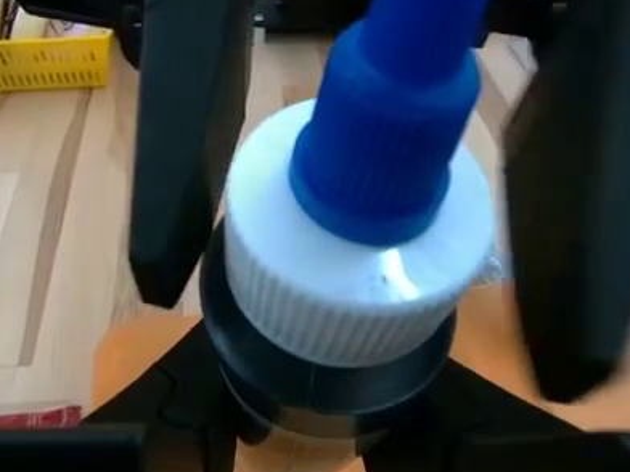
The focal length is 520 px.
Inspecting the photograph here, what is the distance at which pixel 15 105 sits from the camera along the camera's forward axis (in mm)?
445

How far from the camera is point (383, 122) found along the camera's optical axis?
0.040m

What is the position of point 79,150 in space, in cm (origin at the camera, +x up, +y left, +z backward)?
(7.3, 19.8, -41.5)

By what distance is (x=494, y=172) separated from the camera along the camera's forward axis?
17.64 inches

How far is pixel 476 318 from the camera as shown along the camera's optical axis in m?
0.327

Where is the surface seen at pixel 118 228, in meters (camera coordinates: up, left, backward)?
(0.005, 0.144, -0.366)

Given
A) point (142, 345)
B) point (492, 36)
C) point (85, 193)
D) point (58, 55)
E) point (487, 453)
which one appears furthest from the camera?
point (492, 36)

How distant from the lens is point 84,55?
0.439 m

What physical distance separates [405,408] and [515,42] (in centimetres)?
60.8

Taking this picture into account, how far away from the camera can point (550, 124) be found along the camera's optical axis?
0.078 meters

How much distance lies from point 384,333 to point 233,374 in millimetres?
21

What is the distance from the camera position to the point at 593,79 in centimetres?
6.7

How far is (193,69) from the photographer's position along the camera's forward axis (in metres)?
0.060

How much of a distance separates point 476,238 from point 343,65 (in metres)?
0.021

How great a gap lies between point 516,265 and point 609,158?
0.019 meters

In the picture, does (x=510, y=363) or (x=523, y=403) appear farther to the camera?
(x=510, y=363)

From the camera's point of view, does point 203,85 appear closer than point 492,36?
Yes

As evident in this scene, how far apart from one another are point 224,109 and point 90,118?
430 millimetres

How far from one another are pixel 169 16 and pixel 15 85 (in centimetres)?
48.0

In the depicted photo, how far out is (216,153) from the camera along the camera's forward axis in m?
0.064

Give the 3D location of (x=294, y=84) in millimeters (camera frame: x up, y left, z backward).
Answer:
(147, 21, -505)

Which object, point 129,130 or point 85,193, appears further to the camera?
point 129,130

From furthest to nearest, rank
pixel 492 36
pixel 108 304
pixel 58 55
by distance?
pixel 492 36
pixel 58 55
pixel 108 304
